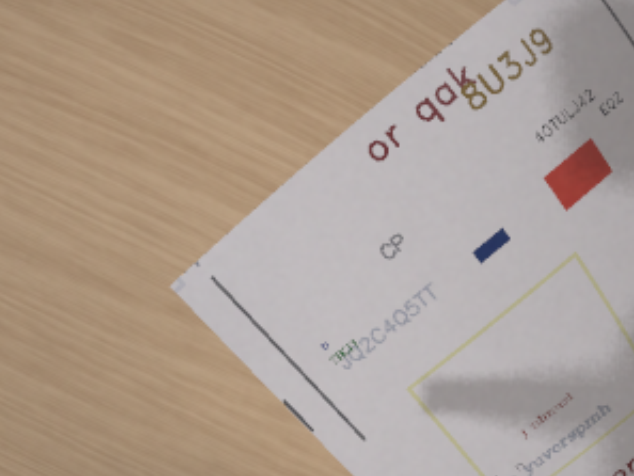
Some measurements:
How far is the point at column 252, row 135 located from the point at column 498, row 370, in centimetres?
Approx. 9.8 centimetres
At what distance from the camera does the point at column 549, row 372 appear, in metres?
Approx. 0.189 metres
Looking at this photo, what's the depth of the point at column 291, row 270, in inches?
Approx. 7.1 inches
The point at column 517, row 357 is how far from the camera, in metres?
Approx. 0.187 metres
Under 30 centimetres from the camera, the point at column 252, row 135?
Yes
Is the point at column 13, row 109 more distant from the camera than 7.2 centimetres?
Yes
